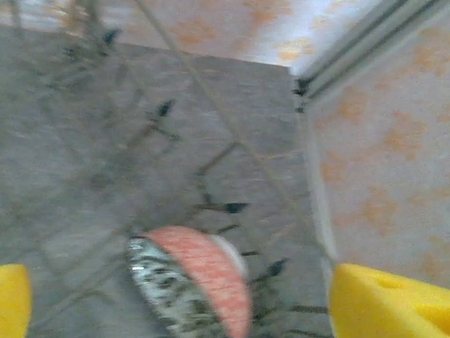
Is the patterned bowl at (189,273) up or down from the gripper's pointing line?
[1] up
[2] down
[2]
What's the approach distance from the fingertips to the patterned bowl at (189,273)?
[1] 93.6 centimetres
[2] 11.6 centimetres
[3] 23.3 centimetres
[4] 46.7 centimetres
[2]
